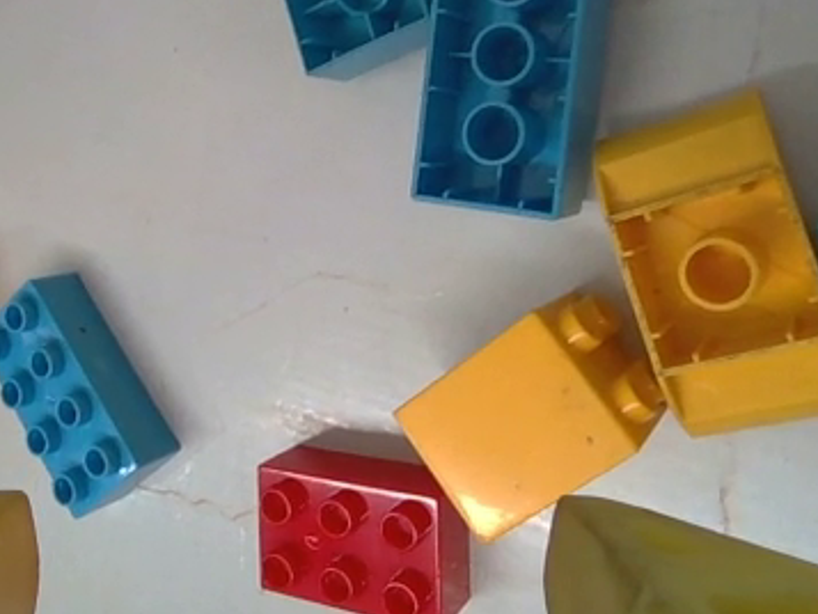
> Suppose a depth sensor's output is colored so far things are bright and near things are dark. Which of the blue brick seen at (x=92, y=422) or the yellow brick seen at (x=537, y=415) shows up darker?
the yellow brick
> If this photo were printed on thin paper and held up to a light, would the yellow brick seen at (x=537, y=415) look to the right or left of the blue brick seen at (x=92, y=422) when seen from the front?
right
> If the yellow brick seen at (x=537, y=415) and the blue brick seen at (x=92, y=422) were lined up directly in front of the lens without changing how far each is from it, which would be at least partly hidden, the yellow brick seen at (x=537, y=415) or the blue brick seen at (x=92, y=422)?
the blue brick
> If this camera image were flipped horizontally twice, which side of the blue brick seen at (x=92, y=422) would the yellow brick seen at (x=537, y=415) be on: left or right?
right
